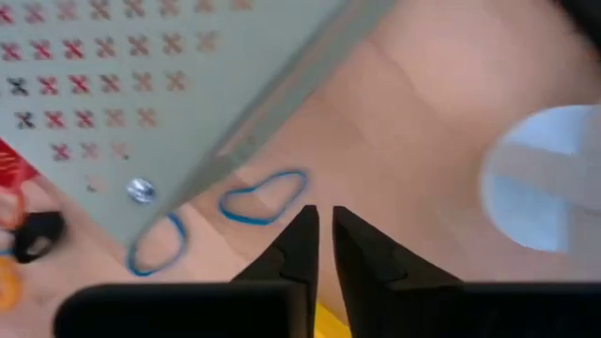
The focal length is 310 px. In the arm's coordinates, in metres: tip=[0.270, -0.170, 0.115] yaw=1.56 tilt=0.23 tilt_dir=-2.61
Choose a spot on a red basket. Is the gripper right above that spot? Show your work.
Red basket: at (17, 172)
Where the gripper would land: (333, 164)
Error right in the image ~ -0.206 m
Error up in the image ~ 0.001 m
Image right, in the arm's axes = (cos(yaw), sin(yaw)) = (cos(1.56), sin(1.56)) = (0.011, 1.000)
Image up, in the arm's axes = (-sin(yaw), cos(yaw)) = (-1.000, 0.011)
Move = error right * image right + error up * image up = -0.206 * (0.011, 1.000) + 0.001 * (-1.000, 0.011) = (-0.003, -0.206) m
New position = tip + move = (0.270, -0.170) + (-0.003, -0.206) = (0.267, -0.376) m
Distance to move = sqrt((-0.003)**2 + (-0.206)**2) = 0.206 m
Lined up (within 0.02 m)? 0.206 >= 0.02, so no
